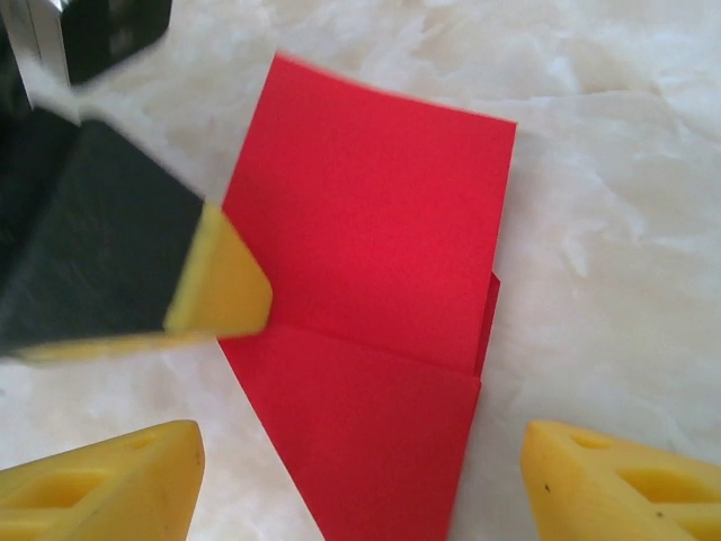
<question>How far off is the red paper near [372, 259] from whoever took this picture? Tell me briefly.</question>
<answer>That's 167 millimeters.</answer>
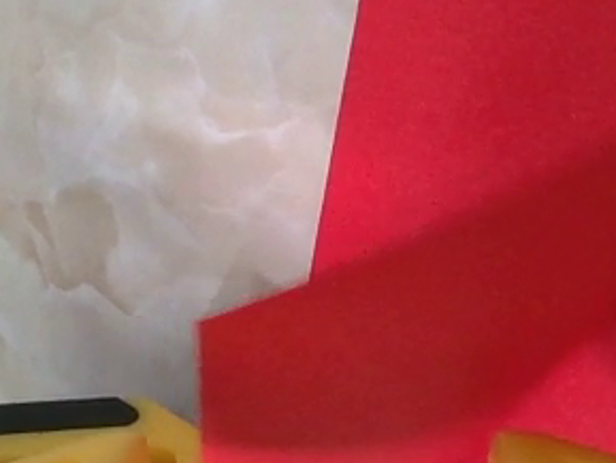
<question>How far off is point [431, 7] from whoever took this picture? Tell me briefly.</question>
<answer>That's 116 millimeters.</answer>
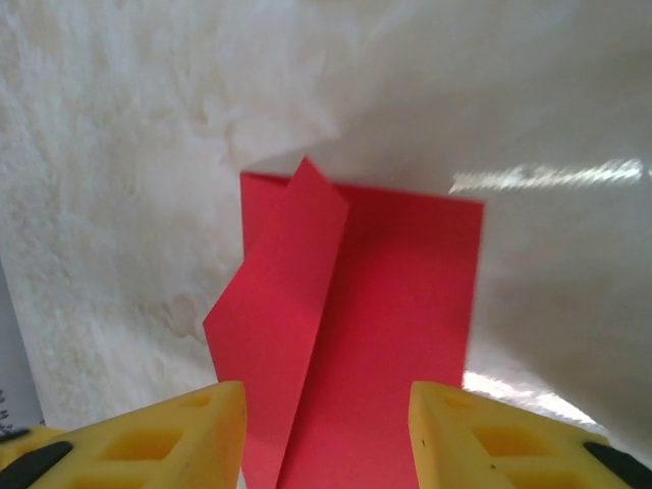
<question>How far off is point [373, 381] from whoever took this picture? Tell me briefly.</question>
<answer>That's 134 millimeters.</answer>
